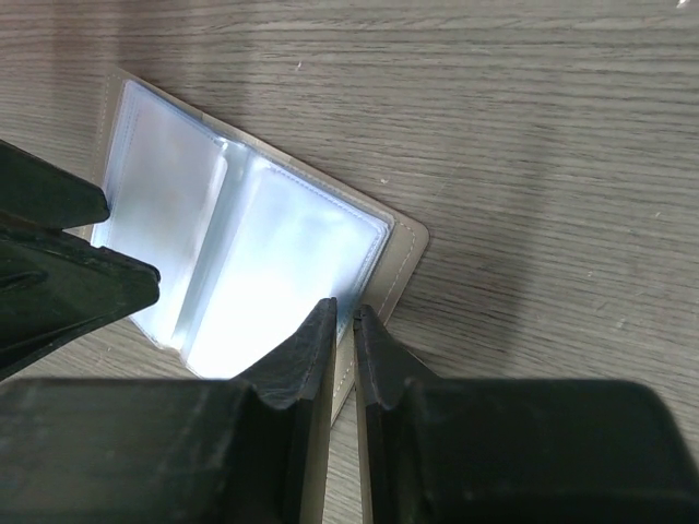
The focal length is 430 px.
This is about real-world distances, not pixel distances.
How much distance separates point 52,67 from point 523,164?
8.91 inches

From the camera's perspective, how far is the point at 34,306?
0.388 ft

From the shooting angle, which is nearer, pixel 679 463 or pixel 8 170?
pixel 679 463

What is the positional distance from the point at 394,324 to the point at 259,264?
58mm

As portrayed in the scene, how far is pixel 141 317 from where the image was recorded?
195 millimetres

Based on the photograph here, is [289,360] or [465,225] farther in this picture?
[465,225]

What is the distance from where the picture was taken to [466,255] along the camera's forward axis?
13.7 cm

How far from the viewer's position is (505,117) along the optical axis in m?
0.13

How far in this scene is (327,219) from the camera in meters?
0.15

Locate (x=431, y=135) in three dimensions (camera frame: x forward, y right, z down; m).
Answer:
(0.136, 0.026, -0.040)

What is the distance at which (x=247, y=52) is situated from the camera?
0.530ft

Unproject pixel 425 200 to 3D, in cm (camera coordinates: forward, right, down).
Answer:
(14.0, 2.4, -2.0)

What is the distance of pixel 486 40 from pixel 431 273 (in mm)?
73

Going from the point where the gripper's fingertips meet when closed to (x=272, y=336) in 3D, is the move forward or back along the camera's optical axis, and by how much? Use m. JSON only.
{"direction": "forward", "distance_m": 0.021}

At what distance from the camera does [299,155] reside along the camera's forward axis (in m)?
0.16

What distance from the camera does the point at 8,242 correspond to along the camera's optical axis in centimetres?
10.7

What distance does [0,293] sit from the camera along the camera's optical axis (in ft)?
0.36

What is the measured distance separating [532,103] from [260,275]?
0.11 meters

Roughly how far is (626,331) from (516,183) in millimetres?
52

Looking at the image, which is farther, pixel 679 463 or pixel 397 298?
pixel 397 298

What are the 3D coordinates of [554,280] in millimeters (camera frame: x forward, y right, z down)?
(127, 60, 5)

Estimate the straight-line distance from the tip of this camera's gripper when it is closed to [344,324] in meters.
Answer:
0.009

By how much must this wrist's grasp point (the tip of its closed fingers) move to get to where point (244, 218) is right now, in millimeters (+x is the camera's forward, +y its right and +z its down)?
(19, -39, -35)

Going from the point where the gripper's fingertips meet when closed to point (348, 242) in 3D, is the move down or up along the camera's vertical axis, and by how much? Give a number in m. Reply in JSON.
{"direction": "up", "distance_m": 0.024}

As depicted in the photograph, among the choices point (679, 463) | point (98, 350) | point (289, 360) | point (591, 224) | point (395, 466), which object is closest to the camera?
point (679, 463)

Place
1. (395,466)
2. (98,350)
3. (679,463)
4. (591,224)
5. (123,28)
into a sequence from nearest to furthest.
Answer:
(679,463)
(395,466)
(591,224)
(123,28)
(98,350)

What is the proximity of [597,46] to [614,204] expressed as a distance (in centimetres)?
4.3
